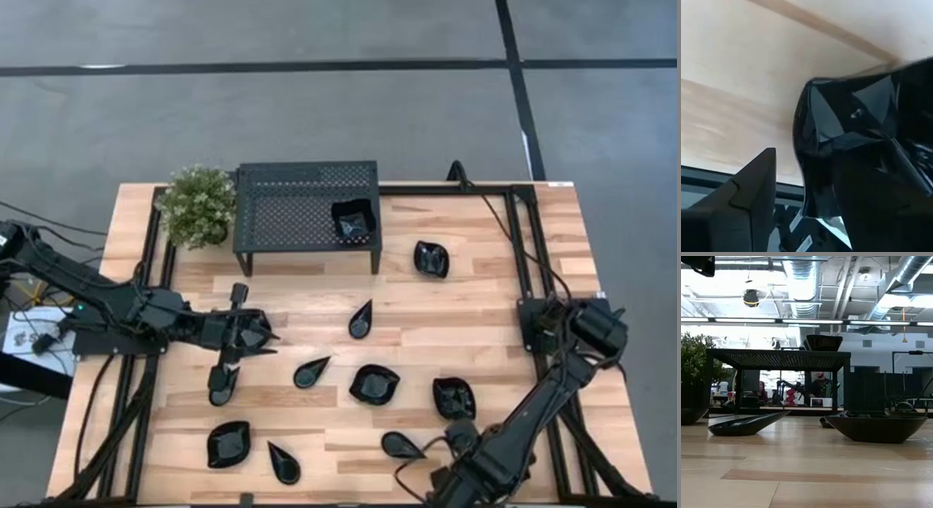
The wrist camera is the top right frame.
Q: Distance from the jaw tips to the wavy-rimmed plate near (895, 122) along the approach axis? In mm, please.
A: 7 mm.
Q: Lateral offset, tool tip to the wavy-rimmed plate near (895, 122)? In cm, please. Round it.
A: Right by 4 cm.
